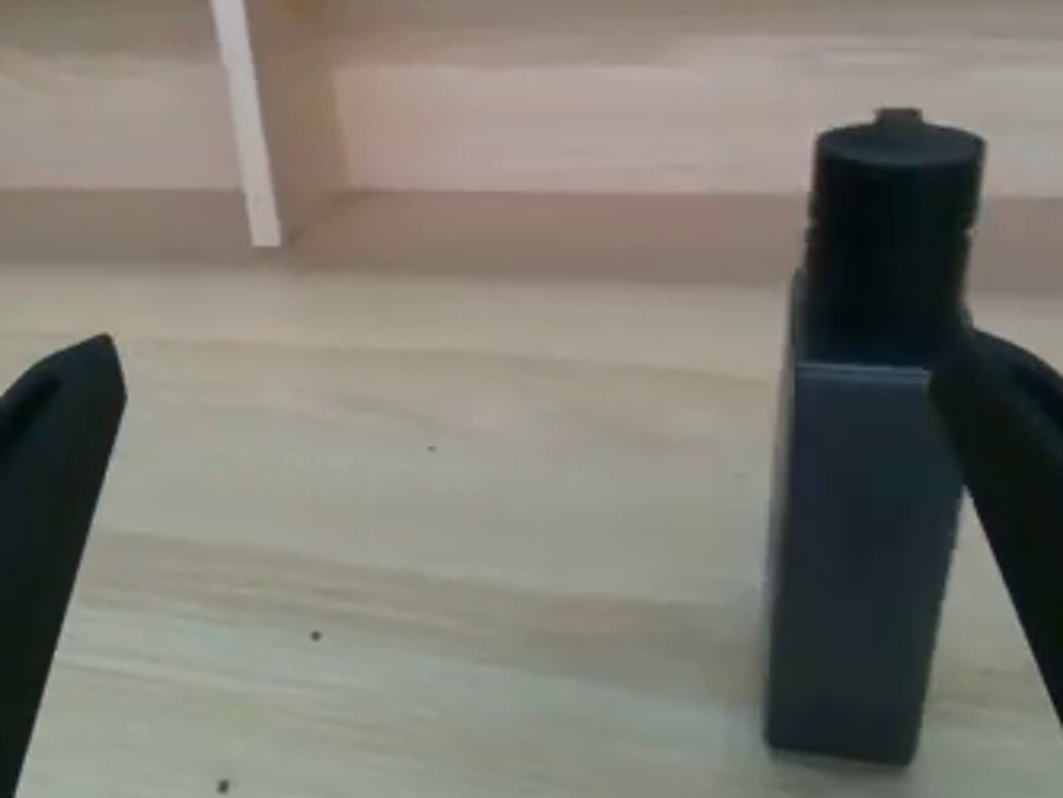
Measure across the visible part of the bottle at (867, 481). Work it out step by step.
True span ≈ 13.8 cm
Edges: (841, 757), (904, 108)
Span in pixels = √((904 − 841)² + (757 − 108)²) = 652 px
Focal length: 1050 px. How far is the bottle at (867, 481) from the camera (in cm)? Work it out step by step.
Distance from the camera = focal length × true span / span in pixels = 1050 × 13.8 / 652 = 22.2 cm
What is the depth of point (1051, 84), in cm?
47.7
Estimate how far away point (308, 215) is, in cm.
59.1
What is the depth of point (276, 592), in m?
0.30
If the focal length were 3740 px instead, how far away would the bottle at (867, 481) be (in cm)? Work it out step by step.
Distance from the camera = focal length × true span / span in pixels = 3740 × 13.8 / 652 = 79.2 cm
